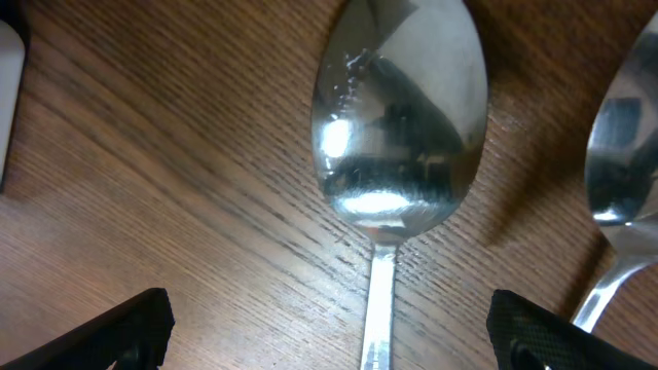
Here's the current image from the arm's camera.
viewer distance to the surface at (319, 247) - 11.8cm
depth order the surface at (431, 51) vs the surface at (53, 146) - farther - The surface at (53, 146)
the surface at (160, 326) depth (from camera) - 9.0cm
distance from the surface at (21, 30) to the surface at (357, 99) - 10.1cm
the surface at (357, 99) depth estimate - 8.0cm
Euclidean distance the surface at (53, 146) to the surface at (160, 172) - 3.9cm
